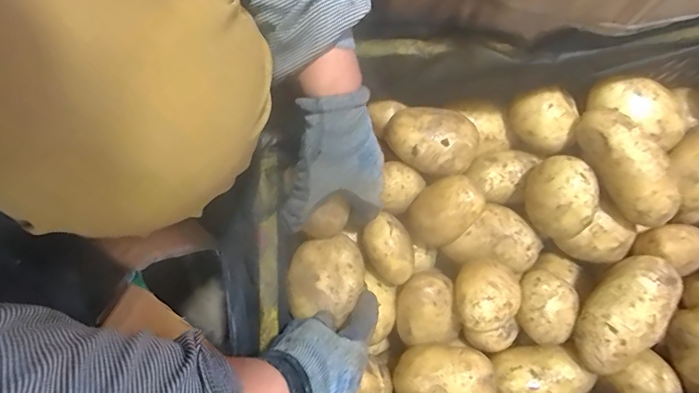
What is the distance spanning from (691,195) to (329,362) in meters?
0.402

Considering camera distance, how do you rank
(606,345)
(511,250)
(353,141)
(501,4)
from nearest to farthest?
(353,141)
(501,4)
(606,345)
(511,250)

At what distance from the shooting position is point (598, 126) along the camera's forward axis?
45.4 cm

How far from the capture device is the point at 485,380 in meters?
0.423

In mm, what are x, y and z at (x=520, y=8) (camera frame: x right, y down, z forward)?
(146, -162, 385)

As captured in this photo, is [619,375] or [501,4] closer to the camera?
[501,4]

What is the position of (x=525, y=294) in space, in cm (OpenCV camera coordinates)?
(17.7, 9.9, 46.0)

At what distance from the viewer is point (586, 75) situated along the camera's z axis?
18.84 inches

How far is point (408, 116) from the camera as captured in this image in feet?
1.546

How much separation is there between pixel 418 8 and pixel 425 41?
0.125ft

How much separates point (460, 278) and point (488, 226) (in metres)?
0.070

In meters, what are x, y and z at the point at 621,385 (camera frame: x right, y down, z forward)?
(0.262, 0.183, 0.449)

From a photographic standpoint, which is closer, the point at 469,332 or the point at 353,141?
the point at 353,141

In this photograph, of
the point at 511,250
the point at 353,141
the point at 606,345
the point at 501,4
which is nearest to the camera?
the point at 353,141

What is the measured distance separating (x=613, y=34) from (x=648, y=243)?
0.212 m

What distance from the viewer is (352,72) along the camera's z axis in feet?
1.069

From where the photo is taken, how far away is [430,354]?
0.435 meters

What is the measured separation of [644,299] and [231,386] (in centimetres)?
37.8

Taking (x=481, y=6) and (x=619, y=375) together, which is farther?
(x=619, y=375)

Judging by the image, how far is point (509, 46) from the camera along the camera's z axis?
0.425 metres

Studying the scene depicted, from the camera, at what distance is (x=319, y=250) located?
0.446 metres

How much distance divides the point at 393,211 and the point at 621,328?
235 mm

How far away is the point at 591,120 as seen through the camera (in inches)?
18.10
